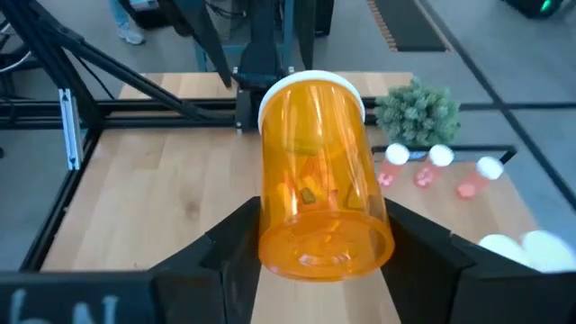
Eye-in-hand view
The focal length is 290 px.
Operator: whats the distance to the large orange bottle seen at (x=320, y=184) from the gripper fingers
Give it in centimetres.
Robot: Looks like 2.6 centimetres.
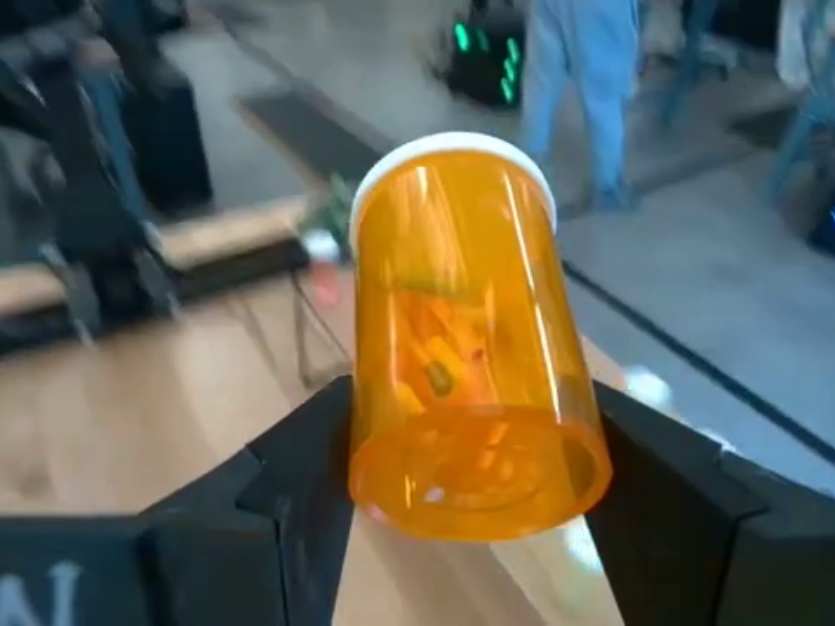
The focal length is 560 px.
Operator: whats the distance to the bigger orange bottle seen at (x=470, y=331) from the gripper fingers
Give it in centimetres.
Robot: Looks like 2.5 centimetres.
